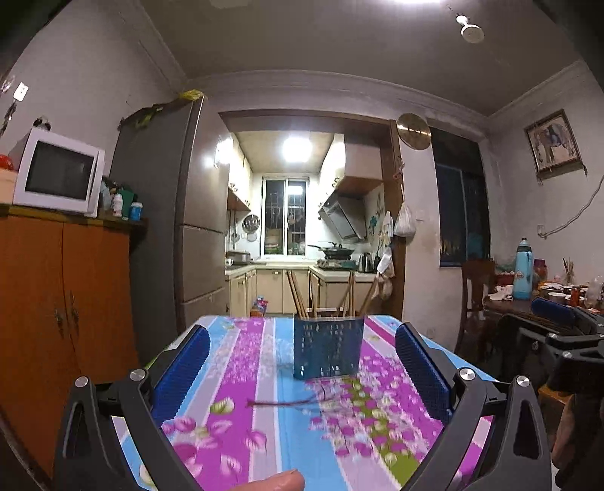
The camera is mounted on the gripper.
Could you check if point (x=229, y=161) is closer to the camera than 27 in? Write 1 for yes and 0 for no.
0
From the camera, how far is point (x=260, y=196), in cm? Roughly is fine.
381
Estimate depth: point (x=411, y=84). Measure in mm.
1516
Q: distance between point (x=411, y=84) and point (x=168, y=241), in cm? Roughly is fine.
229
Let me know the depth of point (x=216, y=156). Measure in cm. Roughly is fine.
121
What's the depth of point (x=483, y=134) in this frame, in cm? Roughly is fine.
171
